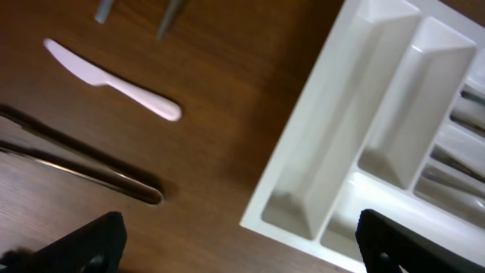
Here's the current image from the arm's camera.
the white plastic knife distance (gripper tips) - 282mm.
